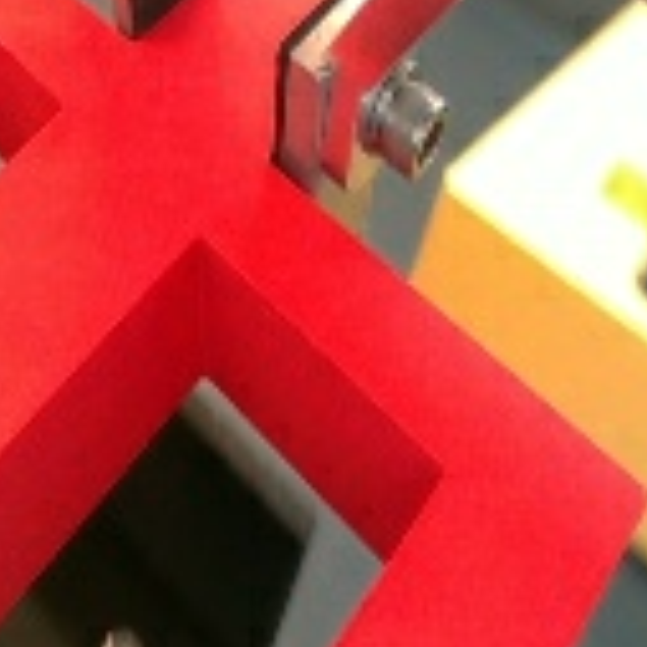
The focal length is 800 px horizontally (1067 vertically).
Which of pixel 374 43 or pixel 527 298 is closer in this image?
pixel 374 43

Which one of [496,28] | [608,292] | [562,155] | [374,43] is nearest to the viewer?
[374,43]

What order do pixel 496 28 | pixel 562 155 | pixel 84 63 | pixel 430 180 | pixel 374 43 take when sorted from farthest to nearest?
pixel 496 28, pixel 430 180, pixel 562 155, pixel 84 63, pixel 374 43

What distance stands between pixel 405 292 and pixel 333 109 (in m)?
0.02

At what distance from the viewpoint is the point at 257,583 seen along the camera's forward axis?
17.9cm

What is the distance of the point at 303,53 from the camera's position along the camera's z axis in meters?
0.12

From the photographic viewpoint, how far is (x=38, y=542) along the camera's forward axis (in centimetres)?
12.7

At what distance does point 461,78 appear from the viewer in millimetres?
455

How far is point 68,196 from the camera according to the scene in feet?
0.41

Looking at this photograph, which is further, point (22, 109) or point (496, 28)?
point (496, 28)

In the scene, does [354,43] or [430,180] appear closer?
[354,43]

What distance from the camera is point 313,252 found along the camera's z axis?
127 mm

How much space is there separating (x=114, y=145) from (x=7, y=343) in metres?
0.03

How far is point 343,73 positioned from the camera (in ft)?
0.40

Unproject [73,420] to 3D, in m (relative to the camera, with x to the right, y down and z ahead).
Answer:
(-0.039, 0.011, 0.120)

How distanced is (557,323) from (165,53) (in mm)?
156

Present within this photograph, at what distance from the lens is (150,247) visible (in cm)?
12.4

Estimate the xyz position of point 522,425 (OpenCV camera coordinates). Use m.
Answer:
(0.027, 0.011, 0.117)

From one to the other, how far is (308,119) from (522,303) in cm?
15.1

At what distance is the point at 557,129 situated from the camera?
1.025 ft

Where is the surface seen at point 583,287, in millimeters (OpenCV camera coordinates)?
(76, -8, 250)

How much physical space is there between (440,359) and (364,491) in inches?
0.88

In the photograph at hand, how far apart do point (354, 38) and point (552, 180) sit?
0.593ft
